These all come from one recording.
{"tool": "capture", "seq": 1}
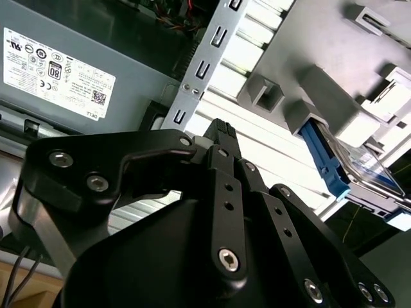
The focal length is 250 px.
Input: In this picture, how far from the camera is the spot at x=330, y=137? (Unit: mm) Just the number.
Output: 292
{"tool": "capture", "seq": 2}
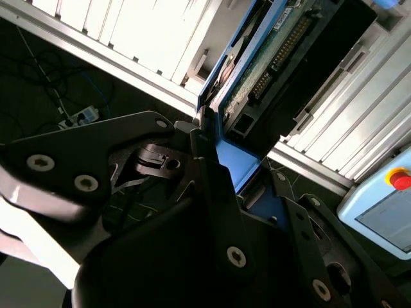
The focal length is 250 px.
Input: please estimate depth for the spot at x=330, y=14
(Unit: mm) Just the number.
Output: 103
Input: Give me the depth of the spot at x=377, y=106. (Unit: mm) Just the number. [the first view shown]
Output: 327
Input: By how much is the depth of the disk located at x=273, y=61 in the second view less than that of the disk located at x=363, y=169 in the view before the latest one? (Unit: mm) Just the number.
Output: 141
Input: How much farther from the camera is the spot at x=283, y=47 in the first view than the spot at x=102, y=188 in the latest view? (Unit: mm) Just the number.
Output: 236
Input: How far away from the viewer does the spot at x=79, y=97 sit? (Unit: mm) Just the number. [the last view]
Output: 1251
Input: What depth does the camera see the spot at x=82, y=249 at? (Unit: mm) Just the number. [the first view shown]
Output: 64
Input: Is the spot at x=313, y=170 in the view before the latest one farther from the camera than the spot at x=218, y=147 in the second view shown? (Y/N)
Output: Y
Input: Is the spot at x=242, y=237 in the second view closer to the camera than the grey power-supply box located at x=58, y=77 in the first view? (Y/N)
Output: Y
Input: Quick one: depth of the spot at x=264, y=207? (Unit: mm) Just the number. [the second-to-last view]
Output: 94
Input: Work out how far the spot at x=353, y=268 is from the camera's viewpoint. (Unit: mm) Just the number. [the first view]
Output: 85
